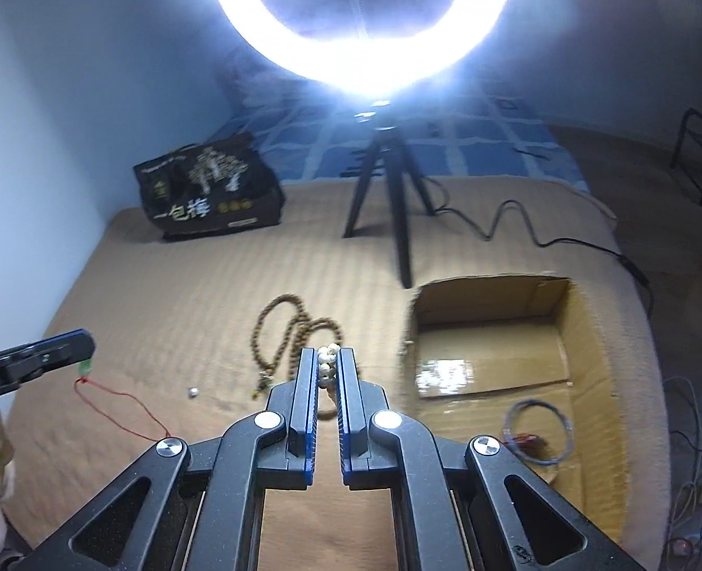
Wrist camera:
Prompt: Locate the black tripod and estimate the distance from the camera (cm).
Response: (398,200), 32.9 cm

Prompt: Depth of the point at (152,46) from the viewer?
Response: 57.4 cm.

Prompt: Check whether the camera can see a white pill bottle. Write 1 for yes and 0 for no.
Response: 0

Prompt: Can you estimate how far the point at (560,430) is from the point at (153,440)?
Response: 41.5 cm.

Prompt: Which has the lower depth value, the small white bead at (193,391) or the point at (425,159)?
Response: The small white bead at (193,391).

Prompt: Find the black bag. Give the pixel, then the depth in cm.
Response: (209,192), 44.2 cm

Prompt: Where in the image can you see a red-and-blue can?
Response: Not visible.

